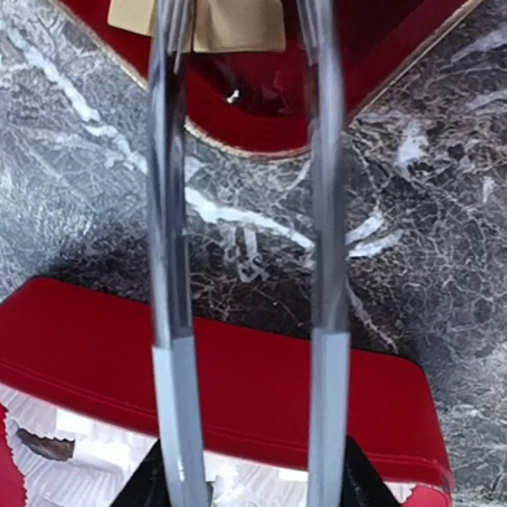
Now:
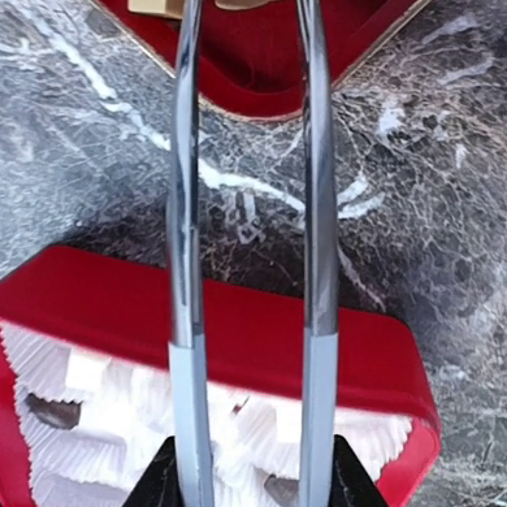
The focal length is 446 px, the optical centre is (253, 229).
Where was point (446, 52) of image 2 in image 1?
[477, 72]
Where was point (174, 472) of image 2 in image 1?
on the gripper
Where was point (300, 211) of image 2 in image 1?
[308, 248]
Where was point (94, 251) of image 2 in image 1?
[81, 285]
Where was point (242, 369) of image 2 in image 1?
[242, 433]
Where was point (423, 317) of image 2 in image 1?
[437, 358]
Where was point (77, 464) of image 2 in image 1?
[73, 493]
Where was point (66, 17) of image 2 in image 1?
[42, 28]
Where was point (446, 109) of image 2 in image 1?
[475, 138]
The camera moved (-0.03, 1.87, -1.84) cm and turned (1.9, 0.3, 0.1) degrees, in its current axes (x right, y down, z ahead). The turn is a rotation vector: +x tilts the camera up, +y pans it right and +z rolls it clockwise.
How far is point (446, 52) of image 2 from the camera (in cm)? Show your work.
Same point in image 1: (477, 72)
Lens distortion: too large to triangulate
Estimated depth ≈ 14.2 cm
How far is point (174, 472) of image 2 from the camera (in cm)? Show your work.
Same point in image 1: it moves with the camera, so can't triangulate
Estimated depth ≈ 7.6 cm
